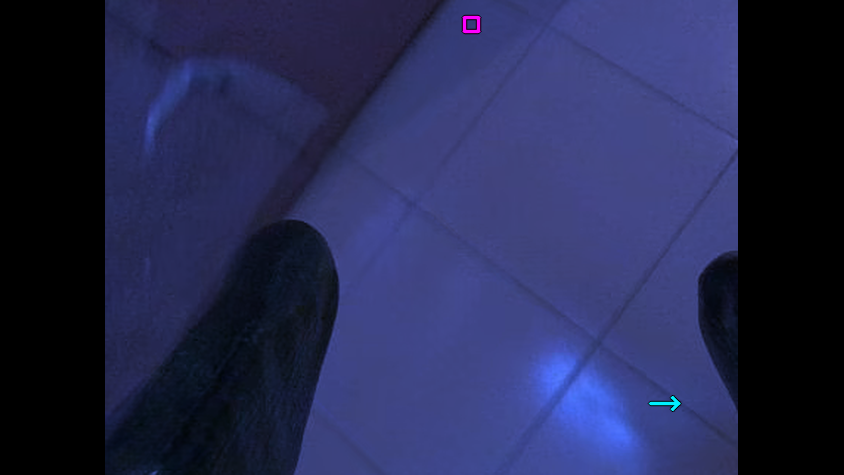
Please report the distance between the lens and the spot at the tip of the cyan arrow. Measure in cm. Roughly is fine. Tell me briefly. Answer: About 64 centimetres.
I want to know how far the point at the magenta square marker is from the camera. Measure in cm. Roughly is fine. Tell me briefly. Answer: Roughly 82 centimetres from the viewpoint.
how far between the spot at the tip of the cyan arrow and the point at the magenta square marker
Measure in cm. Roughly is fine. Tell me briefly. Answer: roughly 55 centimetres
